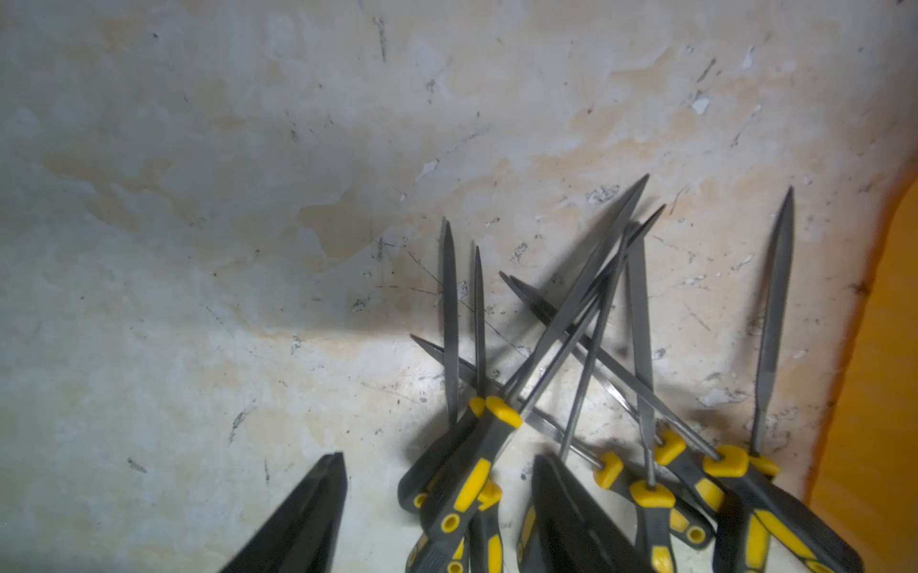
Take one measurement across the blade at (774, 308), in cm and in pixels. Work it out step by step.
Physical size ≈ 11.6 cm
Endpoints: (758, 454), (788, 190)
Apparent size = √((788 − 758)² + (454 − 190)²) = 266 px
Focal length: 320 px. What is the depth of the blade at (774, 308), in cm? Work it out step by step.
Depth = focal length × physical size ÷ apparent size = 320 × 11.6 ÷ 266 = 14.0 cm
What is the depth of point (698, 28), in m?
0.137
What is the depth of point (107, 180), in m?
0.155
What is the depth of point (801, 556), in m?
0.135
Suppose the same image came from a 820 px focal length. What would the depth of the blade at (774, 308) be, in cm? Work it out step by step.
Depth = focal length × physical size ÷ apparent size = 820 × 11.6 ÷ 266 = 35.8 cm
